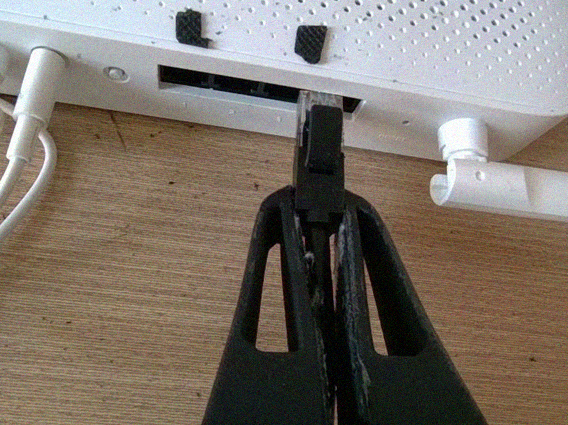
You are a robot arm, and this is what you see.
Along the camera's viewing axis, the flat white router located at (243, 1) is 0.132 meters out.
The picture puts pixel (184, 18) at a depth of 0.126 meters.
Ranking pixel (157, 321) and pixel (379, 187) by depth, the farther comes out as pixel (379, 187).
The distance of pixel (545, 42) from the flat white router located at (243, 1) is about 0.091 meters.
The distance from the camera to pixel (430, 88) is 0.138 meters.
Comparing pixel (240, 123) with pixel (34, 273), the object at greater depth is pixel (240, 123).
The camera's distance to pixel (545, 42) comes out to 0.150 meters.
